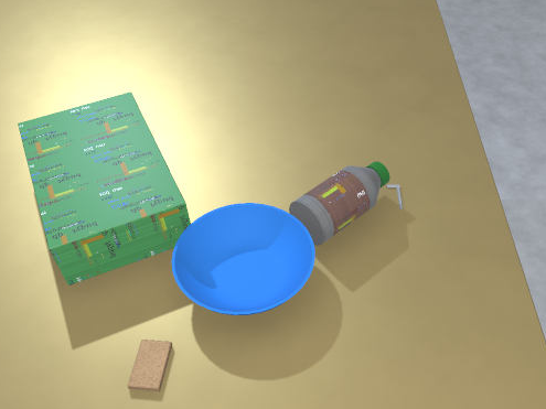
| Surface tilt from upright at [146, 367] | 90° |
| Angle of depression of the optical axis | 46° |
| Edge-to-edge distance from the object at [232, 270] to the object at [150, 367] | 0.046 m |
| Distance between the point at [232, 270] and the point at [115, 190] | 0.155 m |
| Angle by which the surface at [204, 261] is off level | 36° |
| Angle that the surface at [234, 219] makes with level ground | 53° |
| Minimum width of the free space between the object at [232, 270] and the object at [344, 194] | 0.008 m |
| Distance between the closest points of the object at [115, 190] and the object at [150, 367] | 0.104 m |
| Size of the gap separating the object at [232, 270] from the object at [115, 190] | 0.007 m |
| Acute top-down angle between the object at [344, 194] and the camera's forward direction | 52° |
